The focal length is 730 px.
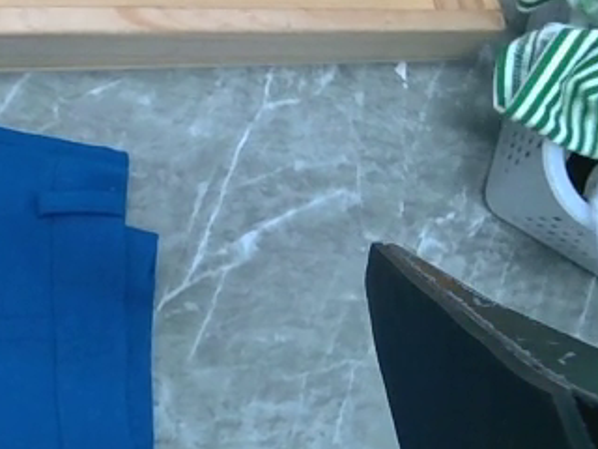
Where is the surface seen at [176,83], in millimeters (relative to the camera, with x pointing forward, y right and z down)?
(460, -79, -91)

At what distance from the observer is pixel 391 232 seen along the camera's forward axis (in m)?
0.52

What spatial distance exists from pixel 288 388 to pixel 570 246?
23.6 centimetres

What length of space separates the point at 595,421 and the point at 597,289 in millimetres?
561

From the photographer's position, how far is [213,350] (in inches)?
17.19

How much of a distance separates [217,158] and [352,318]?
0.14 metres

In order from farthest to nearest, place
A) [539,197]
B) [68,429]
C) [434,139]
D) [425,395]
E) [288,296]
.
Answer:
[434,139], [539,197], [288,296], [68,429], [425,395]

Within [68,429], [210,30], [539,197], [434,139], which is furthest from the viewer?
[434,139]

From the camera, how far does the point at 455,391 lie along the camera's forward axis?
107 mm

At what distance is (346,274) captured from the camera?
0.49 meters

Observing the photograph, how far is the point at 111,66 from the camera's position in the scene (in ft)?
1.42

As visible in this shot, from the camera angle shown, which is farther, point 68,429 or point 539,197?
point 539,197

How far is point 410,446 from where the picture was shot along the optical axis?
12.9cm

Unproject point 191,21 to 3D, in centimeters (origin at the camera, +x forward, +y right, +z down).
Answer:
(41.5, -6.2, -11.8)

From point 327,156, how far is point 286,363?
0.466ft

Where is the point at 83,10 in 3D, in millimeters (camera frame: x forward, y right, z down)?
(384, -118, -118)

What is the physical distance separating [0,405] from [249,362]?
0.15 m

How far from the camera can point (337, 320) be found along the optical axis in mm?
481

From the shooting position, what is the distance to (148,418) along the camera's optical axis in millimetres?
389

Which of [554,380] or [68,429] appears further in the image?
[68,429]

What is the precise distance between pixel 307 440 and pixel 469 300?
36.0cm

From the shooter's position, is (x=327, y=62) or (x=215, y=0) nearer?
(x=215, y=0)

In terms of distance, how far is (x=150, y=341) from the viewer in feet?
1.30
